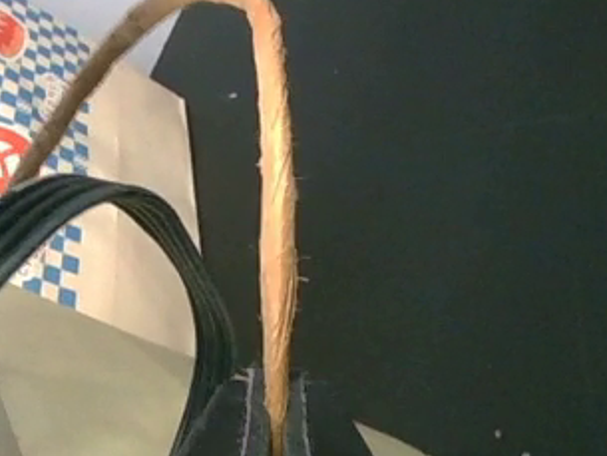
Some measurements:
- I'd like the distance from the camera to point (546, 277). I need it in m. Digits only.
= 0.390
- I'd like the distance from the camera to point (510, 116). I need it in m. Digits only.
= 0.444
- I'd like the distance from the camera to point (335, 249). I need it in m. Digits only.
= 0.494
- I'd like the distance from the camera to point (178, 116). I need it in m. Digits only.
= 0.658
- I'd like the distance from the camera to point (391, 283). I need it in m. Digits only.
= 0.454
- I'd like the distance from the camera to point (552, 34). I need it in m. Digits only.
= 0.448
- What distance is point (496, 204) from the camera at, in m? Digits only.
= 0.427
